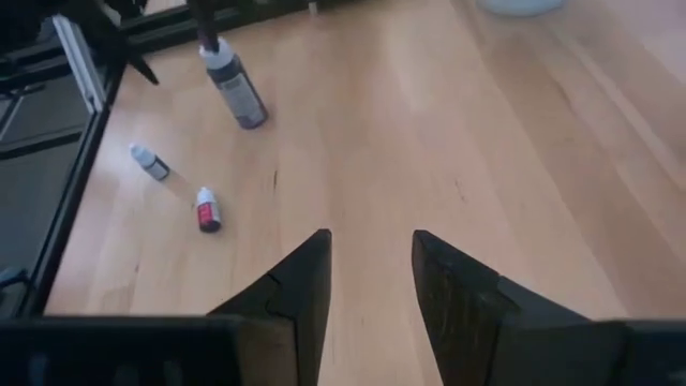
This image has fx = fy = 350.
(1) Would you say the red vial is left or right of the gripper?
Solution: left
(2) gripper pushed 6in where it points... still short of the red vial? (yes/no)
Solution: yes
